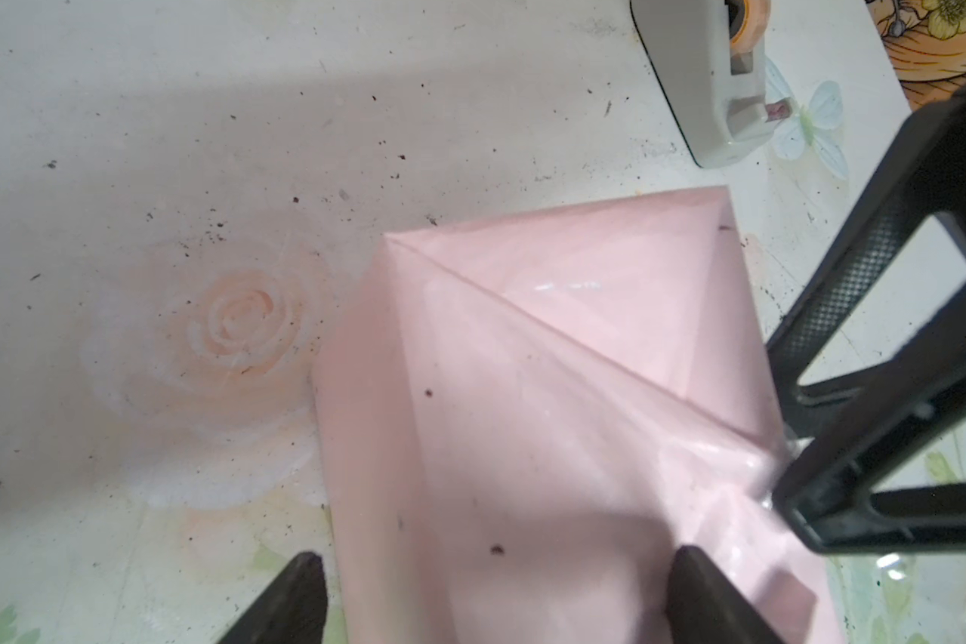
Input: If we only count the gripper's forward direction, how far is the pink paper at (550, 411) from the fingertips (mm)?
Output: Approximately 9 millimetres.
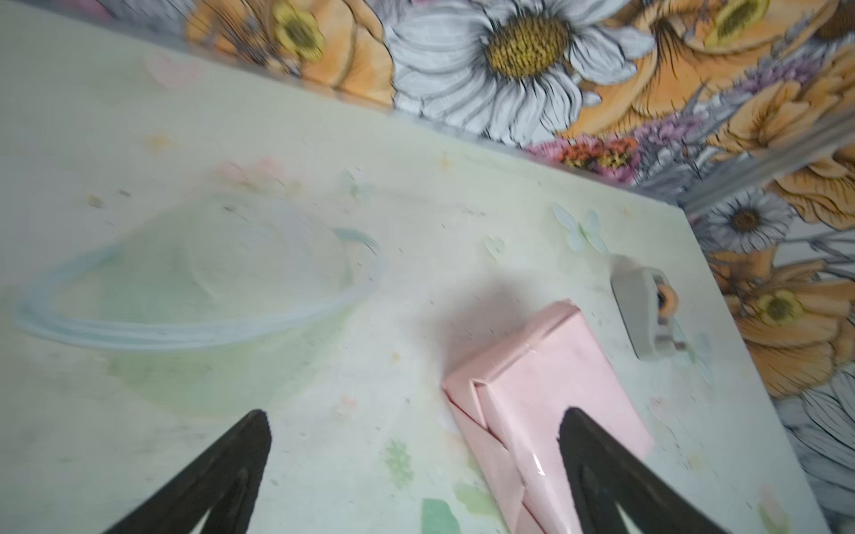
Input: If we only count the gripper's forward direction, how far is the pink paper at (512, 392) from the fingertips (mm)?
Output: Approximately 106 millimetres.
